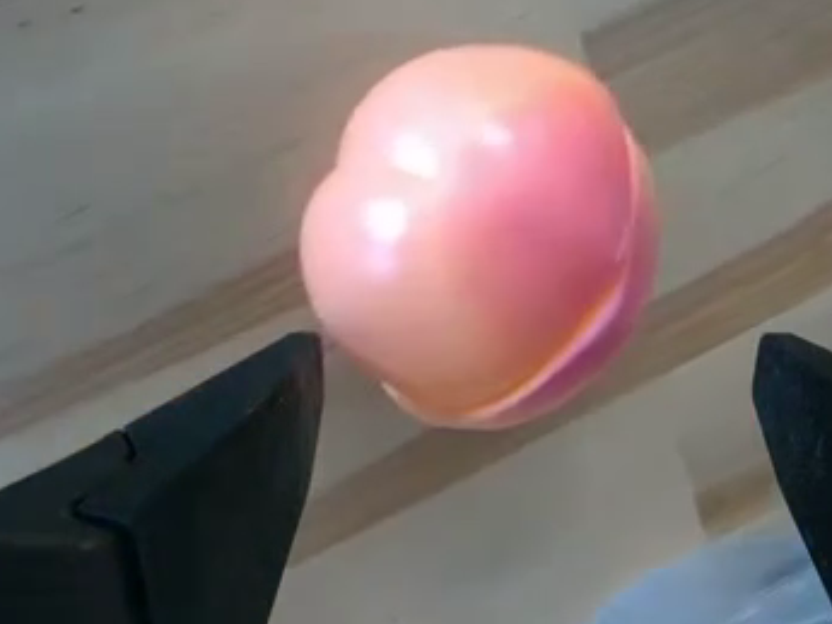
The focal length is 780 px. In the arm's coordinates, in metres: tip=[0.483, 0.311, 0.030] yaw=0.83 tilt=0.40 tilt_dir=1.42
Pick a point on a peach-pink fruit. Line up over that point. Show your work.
Peach-pink fruit: pixel (481, 232)
Spot straight below the gripper: (477, 320)
Error right in the image ≈ -0.013 m
Error up in the image ≈ 0.021 m
Image right, in the arm's axes = (cos(yaw), sin(yaw)) = (cos(0.83), sin(0.83)) = (0.675, 0.738)
Image up, in the arm's axes = (-sin(yaw), cos(yaw)) = (-0.738, 0.675)
Move = error right × image right + error up × image up = -0.013 × (0.675, 0.738) + 0.021 × (-0.738, 0.675) = (-0.024, 0.005) m
Goal = tip + move = (0.483, 0.311) + (-0.024, 0.005) = (0.459, 0.316) m
Distance to move = √((-0.024)² + 0.005²) = 0.025 m
Lined up already (within 0.02 m)? 0.025 ≥ 0.02, so no
